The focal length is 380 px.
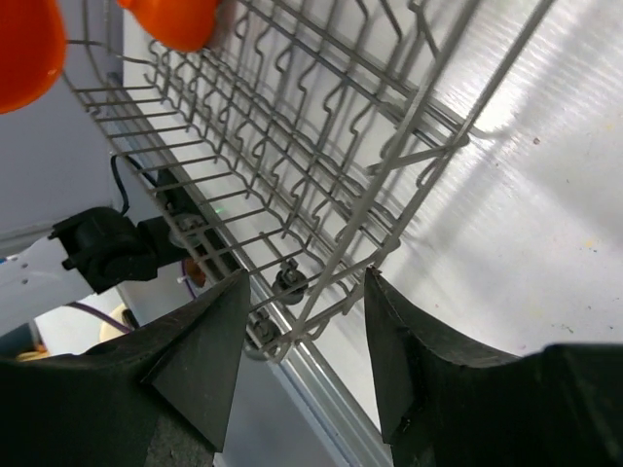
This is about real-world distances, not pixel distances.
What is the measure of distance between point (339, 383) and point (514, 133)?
0.284 meters

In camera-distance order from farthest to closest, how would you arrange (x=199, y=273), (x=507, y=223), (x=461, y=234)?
(x=199, y=273) > (x=461, y=234) > (x=507, y=223)

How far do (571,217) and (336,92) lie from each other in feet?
0.551

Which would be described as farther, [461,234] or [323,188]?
[323,188]

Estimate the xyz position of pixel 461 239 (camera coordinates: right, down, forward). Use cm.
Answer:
(8.8, 0.5, 23.6)

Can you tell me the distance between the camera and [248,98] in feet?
1.114

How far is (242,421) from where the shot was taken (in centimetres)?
59.9

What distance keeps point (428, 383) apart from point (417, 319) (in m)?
0.036

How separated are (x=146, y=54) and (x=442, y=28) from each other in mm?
404

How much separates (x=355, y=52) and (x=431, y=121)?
0.235ft

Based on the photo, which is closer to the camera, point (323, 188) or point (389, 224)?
point (389, 224)

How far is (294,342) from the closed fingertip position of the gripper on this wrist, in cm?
10.7

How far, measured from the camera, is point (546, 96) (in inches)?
7.15

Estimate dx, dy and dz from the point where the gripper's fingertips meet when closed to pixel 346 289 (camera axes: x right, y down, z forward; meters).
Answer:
(0.028, 0.030, 0.172)

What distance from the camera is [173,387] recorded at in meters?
0.073

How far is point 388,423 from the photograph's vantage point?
9.4cm

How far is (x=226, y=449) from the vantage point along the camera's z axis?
0.701 meters

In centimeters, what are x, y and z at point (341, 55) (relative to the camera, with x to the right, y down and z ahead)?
(1.5, -11.9, 25.9)

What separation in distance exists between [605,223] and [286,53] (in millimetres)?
239

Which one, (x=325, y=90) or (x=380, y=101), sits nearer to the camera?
(x=380, y=101)

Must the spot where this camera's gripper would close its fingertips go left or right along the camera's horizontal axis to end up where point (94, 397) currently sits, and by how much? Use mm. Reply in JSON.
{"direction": "left", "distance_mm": 24}

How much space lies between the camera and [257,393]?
52.4cm

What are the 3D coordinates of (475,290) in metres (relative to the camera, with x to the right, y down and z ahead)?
(0.098, 0.037, 0.240)

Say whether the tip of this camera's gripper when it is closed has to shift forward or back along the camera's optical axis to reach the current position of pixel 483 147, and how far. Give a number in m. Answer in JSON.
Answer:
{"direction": "forward", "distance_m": 0.061}

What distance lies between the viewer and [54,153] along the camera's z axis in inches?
24.32

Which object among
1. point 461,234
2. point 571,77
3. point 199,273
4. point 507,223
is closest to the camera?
point 571,77

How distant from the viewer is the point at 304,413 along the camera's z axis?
0.444 meters
